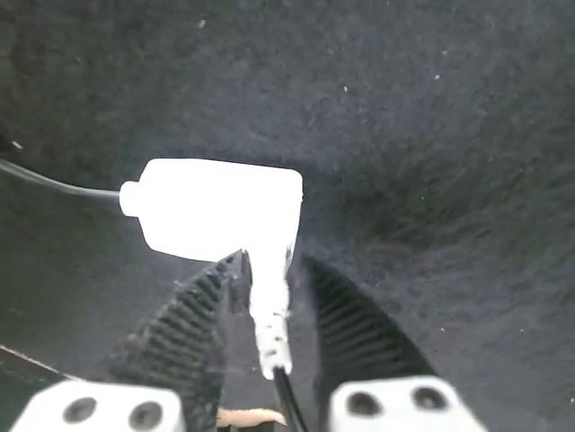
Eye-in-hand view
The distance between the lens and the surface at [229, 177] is 0.13 metres.
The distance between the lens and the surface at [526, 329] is 0.16 metres.
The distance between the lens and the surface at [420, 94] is 0.11 metres.
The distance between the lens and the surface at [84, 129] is 0.13 metres.
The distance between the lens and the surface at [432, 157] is 0.12 metres.
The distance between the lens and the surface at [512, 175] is 0.13 metres.
